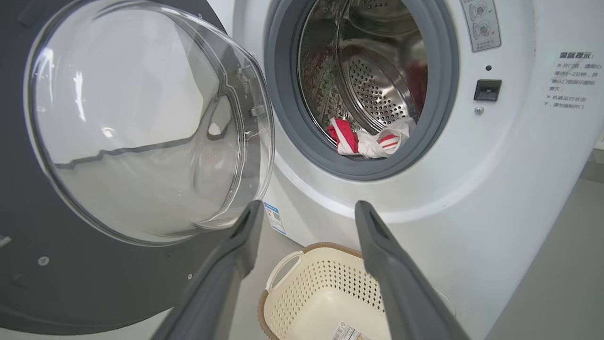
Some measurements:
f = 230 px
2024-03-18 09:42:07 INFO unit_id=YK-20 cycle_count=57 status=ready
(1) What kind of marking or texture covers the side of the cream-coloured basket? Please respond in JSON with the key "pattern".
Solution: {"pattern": "small perforated holes"}
(2) Are the camera and the spot @ (363, 139) less than 700 mm apart?
Solution: yep
(3) Please report the distance between the lens and the spot at pixel (523, 128).
Solution: ~221 mm
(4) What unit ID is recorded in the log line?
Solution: The recorded unit ID is YK-20.
(5) What's the depth of the spot at pixel (411, 157) in this frame?
Solution: ~333 mm
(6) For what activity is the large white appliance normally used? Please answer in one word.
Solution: Laundry
(7) Please tell me the depth of the spot at pixel (339, 326) as seen from the camera.
Solution: ~477 mm
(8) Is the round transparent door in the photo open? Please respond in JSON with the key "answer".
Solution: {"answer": "yes"}
